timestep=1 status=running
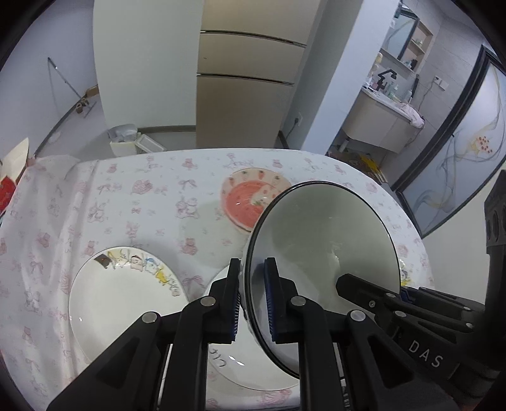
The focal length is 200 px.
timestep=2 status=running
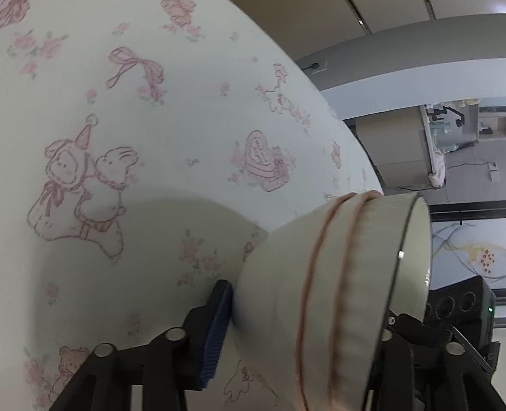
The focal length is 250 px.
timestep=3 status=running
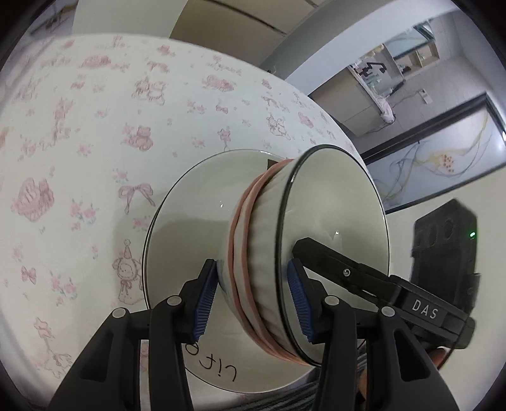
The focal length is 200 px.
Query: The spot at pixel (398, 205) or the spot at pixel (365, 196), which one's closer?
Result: the spot at pixel (365, 196)
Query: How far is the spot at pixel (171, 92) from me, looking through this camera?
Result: 19.6 cm
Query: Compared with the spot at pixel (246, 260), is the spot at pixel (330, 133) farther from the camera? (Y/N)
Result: Y
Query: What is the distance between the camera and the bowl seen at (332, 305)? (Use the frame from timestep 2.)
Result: 7.0 cm
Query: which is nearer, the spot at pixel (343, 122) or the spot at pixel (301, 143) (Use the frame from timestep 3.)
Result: the spot at pixel (301, 143)
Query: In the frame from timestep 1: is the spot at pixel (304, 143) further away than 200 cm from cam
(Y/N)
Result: N
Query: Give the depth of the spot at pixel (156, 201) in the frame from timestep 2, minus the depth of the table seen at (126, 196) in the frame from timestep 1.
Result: -22.2 cm
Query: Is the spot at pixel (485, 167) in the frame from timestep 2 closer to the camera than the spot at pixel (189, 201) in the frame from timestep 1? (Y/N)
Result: N
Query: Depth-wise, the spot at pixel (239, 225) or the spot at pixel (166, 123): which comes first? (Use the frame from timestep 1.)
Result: the spot at pixel (239, 225)
